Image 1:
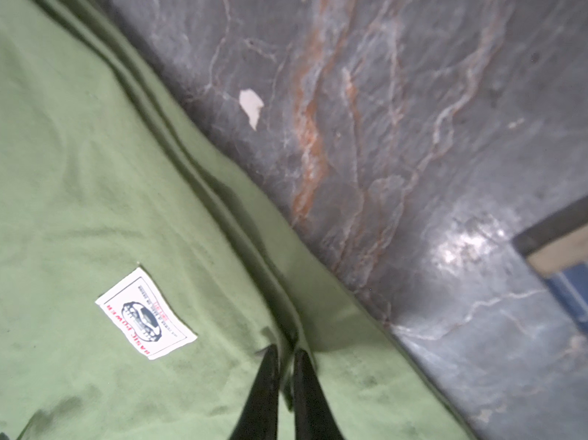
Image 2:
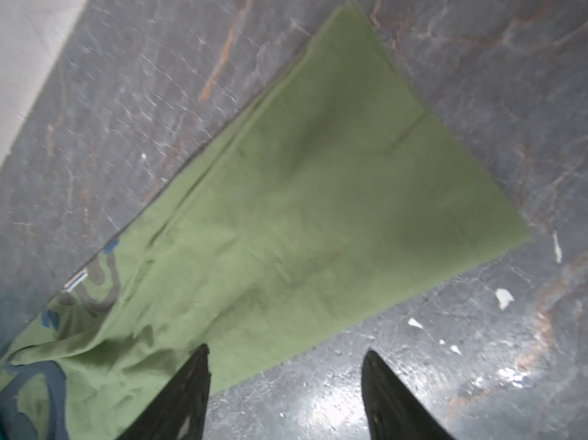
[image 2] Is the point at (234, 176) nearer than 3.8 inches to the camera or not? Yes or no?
No
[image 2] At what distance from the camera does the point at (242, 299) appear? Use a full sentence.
The distance from the camera to the point at (242, 299) is 7.9 inches.
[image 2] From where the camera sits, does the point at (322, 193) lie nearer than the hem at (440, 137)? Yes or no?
No
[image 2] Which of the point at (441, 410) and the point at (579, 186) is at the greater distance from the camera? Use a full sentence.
Of the pair the point at (441, 410) and the point at (579, 186), the one farther out is the point at (441, 410).
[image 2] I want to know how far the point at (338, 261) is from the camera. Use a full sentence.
The z-distance from the camera to the point at (338, 261) is 6.6 inches.
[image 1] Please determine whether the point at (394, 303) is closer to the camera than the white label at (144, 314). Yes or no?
Yes
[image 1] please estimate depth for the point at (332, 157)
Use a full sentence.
From where the picture was taken, the point at (332, 157) is about 3.0 inches away.
